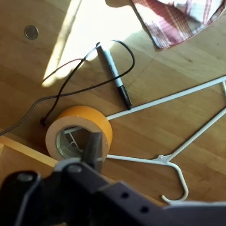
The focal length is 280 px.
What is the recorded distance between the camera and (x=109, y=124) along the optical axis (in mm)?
537

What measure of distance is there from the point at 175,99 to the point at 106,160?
19.5cm

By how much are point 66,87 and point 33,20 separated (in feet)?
0.422

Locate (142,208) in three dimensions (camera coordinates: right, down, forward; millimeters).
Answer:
(9, 30, 86)

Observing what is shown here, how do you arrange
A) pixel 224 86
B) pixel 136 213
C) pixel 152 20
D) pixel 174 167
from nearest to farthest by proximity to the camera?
pixel 136 213 → pixel 152 20 → pixel 224 86 → pixel 174 167

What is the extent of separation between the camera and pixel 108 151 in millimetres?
523

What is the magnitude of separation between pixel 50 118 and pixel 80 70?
0.121 m

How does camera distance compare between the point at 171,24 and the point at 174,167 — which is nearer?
the point at 171,24

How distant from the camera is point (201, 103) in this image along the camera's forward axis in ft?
1.639

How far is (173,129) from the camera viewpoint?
530mm

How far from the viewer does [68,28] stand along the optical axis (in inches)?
18.95

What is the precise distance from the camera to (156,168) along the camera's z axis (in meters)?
0.573

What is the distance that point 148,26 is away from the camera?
1.488 feet

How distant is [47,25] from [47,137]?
0.201 metres

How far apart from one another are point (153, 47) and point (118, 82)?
8.6 cm

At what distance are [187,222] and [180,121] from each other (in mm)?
447

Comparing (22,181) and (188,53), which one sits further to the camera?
(188,53)

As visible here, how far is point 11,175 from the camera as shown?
11.2 cm

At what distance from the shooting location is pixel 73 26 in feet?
1.568

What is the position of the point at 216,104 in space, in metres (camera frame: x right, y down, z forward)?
(0.188, -0.016, 0.497)

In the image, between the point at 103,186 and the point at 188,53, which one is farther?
the point at 188,53

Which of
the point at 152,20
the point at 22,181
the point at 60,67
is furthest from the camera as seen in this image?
the point at 60,67

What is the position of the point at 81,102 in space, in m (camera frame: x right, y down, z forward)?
(-0.060, -0.020, 0.534)
